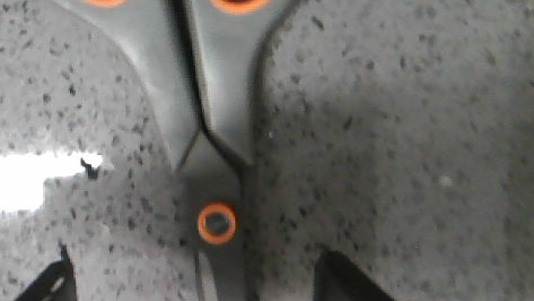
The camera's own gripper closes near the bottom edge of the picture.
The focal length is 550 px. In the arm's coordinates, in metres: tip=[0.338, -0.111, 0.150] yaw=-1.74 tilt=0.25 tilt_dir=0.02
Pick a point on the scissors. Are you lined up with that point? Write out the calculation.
Scissors: at (198, 88)
Where the gripper would land: (201, 247)
Error right in the picture ≈ 0.001 m
Error up in the picture ≈ 0.044 m
Picture right, in the arm's axes = (cos(yaw), sin(yaw)) = (cos(-1.74), sin(-1.74)) = (-0.168, -0.986)
Picture up, in the arm's axes = (-sin(yaw), cos(yaw)) = (0.986, -0.168)
Move = error right × picture right + error up × picture up = 0.001 × (-0.168, -0.986) + 0.044 × (0.986, -0.168) = (0.043, -0.008) m
New position = tip + move = (0.338, -0.111) + (0.043, -0.008) = (0.381, -0.119) m
Length of the move = √(0.043² + (-0.008)²) = 0.044 m
Lined up (within 0.02 m)? 0.044 ≥ 0.02, so no
